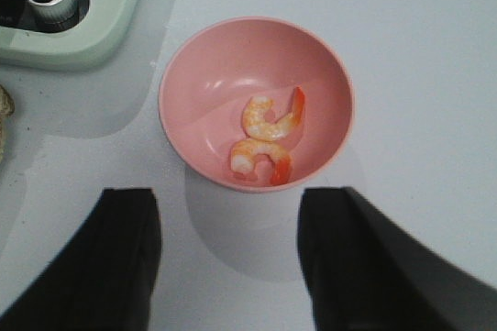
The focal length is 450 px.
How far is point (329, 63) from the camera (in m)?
0.33
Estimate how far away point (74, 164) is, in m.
0.35
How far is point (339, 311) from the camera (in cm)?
8.0
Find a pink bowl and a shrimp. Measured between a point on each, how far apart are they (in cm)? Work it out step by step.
Pink bowl: at (242, 58), depth ≈ 35.5 cm
Shrimp: at (244, 151), depth ≈ 33.3 cm
Difference in the image plane ≈ 7.2 cm
Depth difference = 35.5 - 33.3 = 2.2 cm
Total distance = √(difference in the image plane² + depth difference²) = √(7.2² + 2.2²) = 7.5 cm
